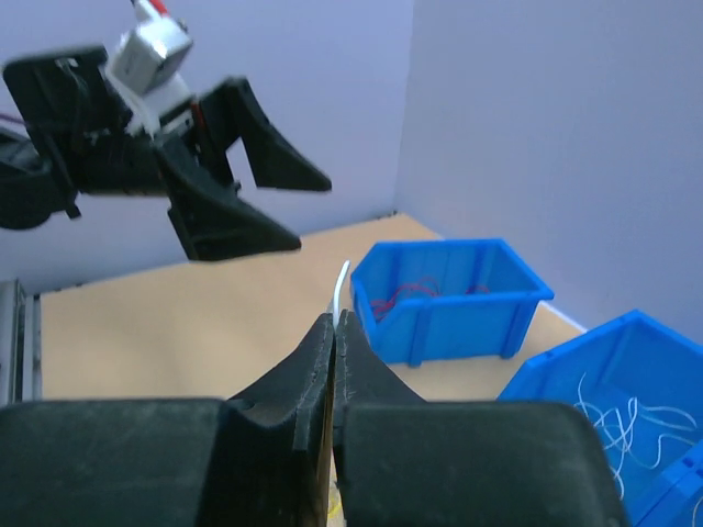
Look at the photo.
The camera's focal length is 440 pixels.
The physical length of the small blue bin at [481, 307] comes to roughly 0.259 m.
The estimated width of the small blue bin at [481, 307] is 0.173 m.
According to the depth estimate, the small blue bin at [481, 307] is 0.535 m from the camera.
